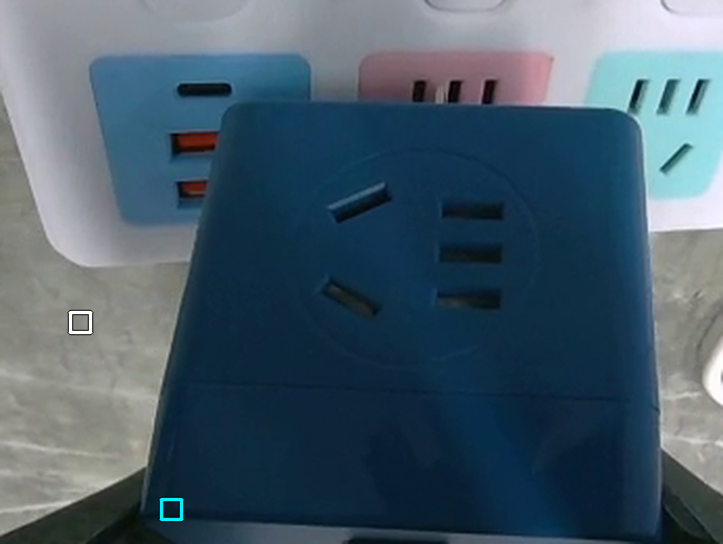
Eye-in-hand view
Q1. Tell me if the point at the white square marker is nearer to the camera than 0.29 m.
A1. Yes.

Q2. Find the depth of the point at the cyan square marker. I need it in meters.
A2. 0.092 m.

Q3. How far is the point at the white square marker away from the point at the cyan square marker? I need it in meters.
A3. 0.130 m.

